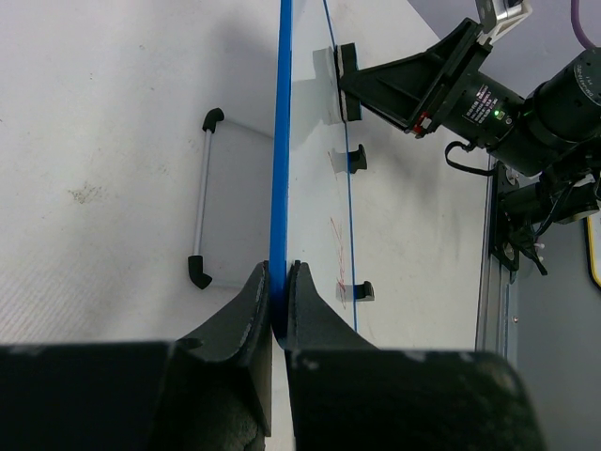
What's the depth to pixel (162, 334)?
Answer:
~24.8 cm.
I need to know: is pixel (414, 162) over 27 cm from the camera?
Answer:
Yes.
What distance separates pixel (85, 296) from the camera?
Answer:
~22.8 cm.
dist pixel (74, 147) to pixel (365, 202)?
Answer:
~28.1 cm.
Between pixel (77, 336) and pixel (362, 138), which is at greater depth?
Answer:
Pixel (362, 138).
